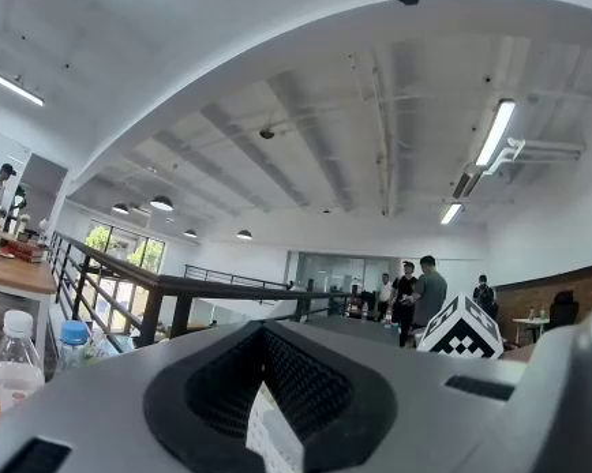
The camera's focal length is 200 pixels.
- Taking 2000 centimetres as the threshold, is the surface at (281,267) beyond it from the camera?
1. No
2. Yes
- 1
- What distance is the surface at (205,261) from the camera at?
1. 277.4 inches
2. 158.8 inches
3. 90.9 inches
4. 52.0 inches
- 1
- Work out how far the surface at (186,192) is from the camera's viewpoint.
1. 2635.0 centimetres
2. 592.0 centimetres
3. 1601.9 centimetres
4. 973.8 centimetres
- 2
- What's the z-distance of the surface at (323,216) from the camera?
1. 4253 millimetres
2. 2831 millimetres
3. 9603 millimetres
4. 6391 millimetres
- 4
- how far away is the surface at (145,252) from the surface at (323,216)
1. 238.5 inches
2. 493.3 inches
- 1
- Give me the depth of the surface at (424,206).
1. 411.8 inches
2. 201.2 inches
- 2
